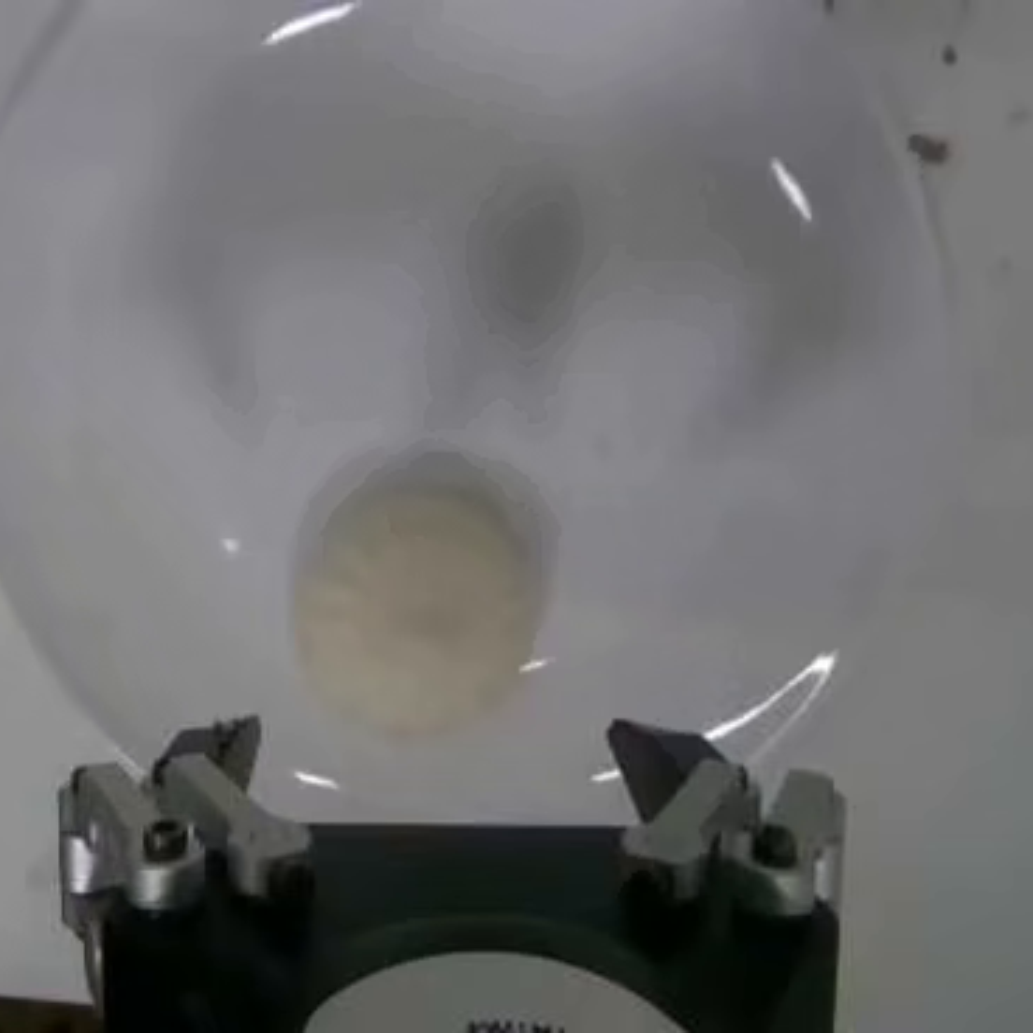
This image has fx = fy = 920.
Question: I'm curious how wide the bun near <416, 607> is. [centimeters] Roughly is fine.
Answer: approx. 8 cm

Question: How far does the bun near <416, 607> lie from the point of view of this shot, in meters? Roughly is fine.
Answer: approx. 0.31 m

